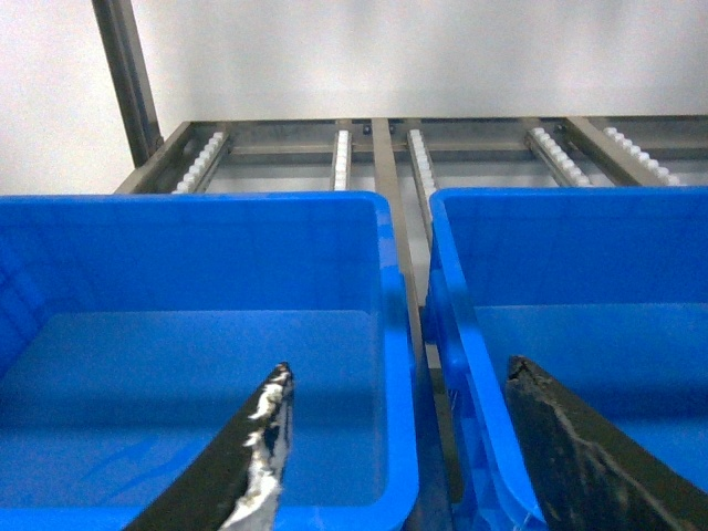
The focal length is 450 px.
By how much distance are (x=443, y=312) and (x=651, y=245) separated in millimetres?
300

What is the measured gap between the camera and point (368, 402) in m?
0.44

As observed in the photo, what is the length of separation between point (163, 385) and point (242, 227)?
0.602 ft

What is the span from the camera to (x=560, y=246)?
1.579ft

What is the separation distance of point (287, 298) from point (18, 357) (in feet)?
0.98

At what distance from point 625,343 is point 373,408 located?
11.70 inches

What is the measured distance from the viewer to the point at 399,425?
0.802 ft

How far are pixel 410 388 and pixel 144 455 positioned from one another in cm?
28.2

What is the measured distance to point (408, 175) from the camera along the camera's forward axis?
3.362 feet

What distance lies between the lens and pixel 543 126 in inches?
40.73

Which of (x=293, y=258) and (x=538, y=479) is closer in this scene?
(x=538, y=479)

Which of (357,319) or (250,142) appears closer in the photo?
(357,319)

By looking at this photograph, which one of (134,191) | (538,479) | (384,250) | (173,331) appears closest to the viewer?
(538,479)

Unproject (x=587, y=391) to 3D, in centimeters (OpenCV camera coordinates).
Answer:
(22.9, 11.5, 45.6)

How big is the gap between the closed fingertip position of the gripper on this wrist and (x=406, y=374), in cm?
17.8

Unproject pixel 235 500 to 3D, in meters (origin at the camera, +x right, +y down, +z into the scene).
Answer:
(-0.019, 0.032, 0.065)

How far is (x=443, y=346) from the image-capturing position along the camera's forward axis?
1.135 feet

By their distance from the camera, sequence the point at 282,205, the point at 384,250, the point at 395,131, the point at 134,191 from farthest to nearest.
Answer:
the point at 395,131 > the point at 134,191 > the point at 282,205 > the point at 384,250

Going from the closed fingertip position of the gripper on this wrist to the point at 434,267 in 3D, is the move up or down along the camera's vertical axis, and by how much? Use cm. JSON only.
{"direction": "up", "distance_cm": 3.3}

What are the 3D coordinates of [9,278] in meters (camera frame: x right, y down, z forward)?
(-0.379, -0.001, 0.475)

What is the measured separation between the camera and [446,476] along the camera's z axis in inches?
14.08

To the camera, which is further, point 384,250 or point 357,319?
point 357,319

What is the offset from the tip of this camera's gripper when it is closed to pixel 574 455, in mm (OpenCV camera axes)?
(27, 8, -24)

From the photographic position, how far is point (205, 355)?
48.5cm

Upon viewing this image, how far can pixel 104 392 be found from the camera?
1.492ft

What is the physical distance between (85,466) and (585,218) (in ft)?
1.75

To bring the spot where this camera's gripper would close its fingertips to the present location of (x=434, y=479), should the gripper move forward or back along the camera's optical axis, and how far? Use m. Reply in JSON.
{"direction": "forward", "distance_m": 0.262}
